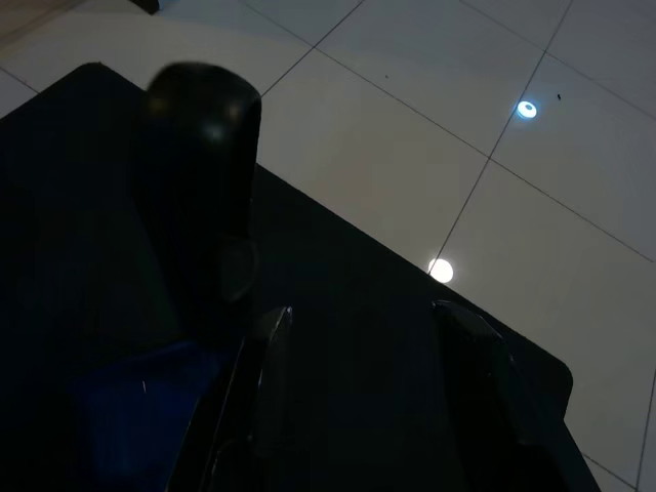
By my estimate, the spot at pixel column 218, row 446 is 67 millimeters from the camera.
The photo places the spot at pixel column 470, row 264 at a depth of 1019 millimeters.
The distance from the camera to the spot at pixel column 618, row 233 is 1171 millimeters.
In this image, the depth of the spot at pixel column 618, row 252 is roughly 1141 millimeters.
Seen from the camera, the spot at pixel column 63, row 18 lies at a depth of 1119 millimeters.
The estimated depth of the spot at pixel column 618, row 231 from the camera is 1174 millimeters.
